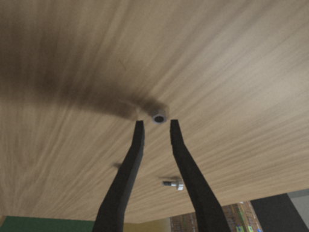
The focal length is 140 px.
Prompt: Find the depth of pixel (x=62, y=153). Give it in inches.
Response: 7.1 in.

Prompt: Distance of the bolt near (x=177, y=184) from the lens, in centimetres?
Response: Looks like 24.4 cm.

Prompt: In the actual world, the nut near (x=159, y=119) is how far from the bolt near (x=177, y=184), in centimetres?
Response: Just about 16.6 cm.

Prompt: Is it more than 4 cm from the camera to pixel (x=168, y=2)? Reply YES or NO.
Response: YES

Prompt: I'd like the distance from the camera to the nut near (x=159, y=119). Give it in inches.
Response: Roughly 5.1 in from the viewpoint.

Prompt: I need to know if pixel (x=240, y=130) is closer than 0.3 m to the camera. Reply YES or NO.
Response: YES

